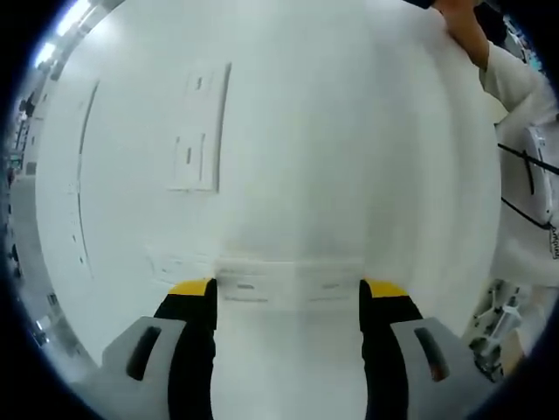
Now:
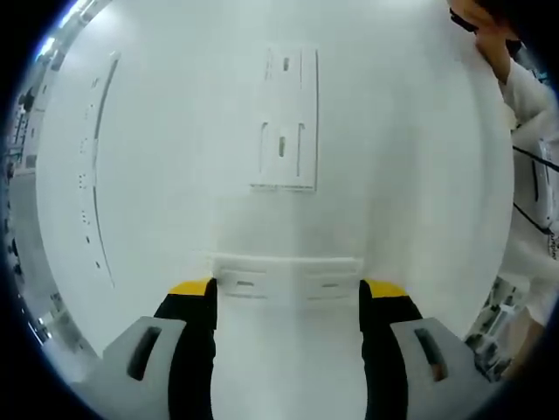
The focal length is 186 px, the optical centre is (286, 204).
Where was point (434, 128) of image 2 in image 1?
[365, 115]
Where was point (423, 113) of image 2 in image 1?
[348, 101]
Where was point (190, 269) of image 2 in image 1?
[139, 262]
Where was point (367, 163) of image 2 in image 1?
[269, 162]
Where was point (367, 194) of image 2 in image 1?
[270, 195]
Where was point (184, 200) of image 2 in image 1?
[132, 205]
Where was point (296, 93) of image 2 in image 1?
[206, 107]
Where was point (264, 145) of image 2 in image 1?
[180, 156]
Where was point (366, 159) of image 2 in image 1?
[268, 159]
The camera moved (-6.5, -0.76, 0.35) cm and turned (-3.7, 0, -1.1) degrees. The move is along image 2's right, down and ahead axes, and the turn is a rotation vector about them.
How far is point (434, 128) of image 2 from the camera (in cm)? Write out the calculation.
In image 1: (365, 115)
Lens distortion: too large to triangulate
Depth ~ 10.9 cm
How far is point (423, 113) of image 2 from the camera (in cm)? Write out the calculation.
In image 1: (348, 101)
Lens distortion: too large to triangulate
Depth ~ 10.7 cm
